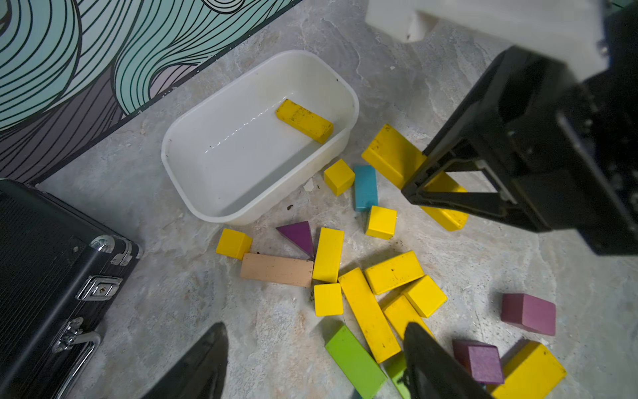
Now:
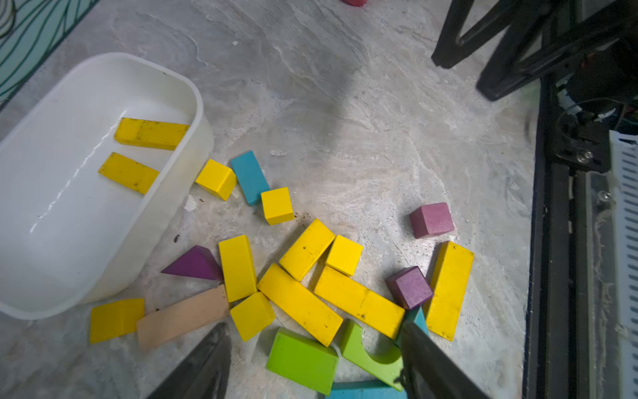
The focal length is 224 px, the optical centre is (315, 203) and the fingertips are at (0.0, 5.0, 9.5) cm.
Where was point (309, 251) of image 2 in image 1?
[395, 275]
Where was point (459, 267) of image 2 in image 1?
[541, 375]
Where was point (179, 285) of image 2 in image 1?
[279, 243]
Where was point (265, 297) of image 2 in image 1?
[341, 290]
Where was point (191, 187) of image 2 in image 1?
[315, 173]
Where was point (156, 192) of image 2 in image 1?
[299, 170]
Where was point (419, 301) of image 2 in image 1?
[485, 380]
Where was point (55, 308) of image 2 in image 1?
[210, 217]
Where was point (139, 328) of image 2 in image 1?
[244, 259]
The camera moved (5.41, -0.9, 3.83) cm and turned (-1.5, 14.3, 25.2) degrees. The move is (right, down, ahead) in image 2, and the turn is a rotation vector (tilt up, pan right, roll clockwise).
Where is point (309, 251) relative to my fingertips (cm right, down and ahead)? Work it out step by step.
In image 1: (395, 275)
Lens distortion: small
With the camera's turn undone = (395, 275) rotated by (1.5, -14.3, -25.2) degrees = (357, 238)
Disparity in x = 357 − 309 = 48 px
Pixels from centre = 357 − 315 = 42 px
Depth = (focal length × move right − pixels from centre × move ahead) ÷ disparity = (224 × 5.41 − 42 × 3.83) ÷ 48 = (1211.84 − 160.86) ÷ 48 = 1050.98 ÷ 48 = 21.9 cm
Right of the camera ≈ -0.6 cm
Down from the camera ≈ 4.4 cm
From the fingertips = (right, down, depth) − fingertips = (-0.6, 4.4, 21.9) − (0.0, 5.0, 9.5) = (-0.6, -0.6, 12.4) cm
If I closed now, would that point be between the fingertips? no
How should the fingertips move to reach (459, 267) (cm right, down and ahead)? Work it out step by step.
In image 1: (541, 375)
Lens distortion: small, but non-square pixels can throw off triangulation
Depth ≈ 23.7 cm
Right of the camera ≈ 15.3 cm
Down from the camera ≈ 6.3 cm
From the fingertips = (right, down, depth) − fingertips = (15.3, 6.3, 23.7) − (0.0, 5.0, 9.5) = (15.3, 1.3, 14.2) cm
If I closed now, would that point be between the fingertips? no
